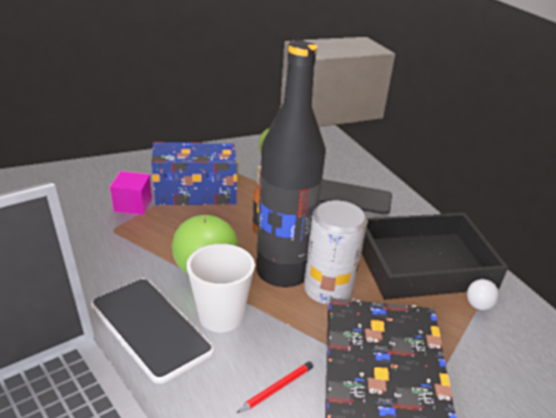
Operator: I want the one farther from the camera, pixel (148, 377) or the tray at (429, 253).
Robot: tray at (429, 253)
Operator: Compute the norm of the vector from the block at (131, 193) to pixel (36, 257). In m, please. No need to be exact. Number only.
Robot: 0.29
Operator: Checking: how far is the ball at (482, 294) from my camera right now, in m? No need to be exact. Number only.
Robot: 0.67
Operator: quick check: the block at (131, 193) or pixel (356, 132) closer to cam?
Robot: block at (131, 193)
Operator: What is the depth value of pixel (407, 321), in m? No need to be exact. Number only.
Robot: 0.63
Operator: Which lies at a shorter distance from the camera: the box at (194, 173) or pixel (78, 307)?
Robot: pixel (78, 307)
